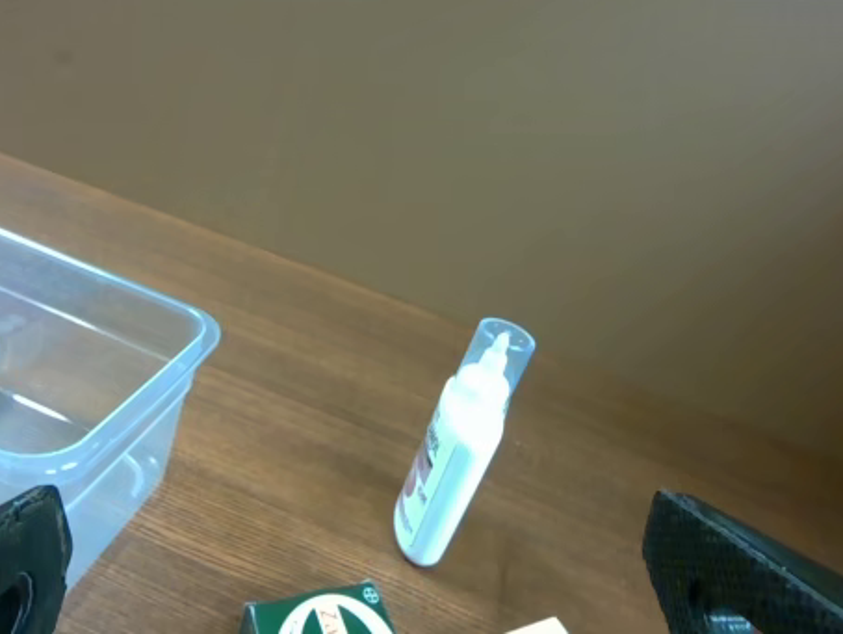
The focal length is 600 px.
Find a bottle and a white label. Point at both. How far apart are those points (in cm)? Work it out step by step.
Bottle: at (463, 437), depth ≈ 29.5 cm
White label: at (422, 484), depth ≈ 32.3 cm
Offset across the image ≈ 3.6 cm
Depth offset = 32.3 - 29.5 = 2.8 cm
Total distance = √(offset across the image² + depth offset²) = √(3.6² + 2.8²) = 4.6 cm
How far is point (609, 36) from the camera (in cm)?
49.9
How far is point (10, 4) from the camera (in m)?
0.59
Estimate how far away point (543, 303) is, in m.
0.61
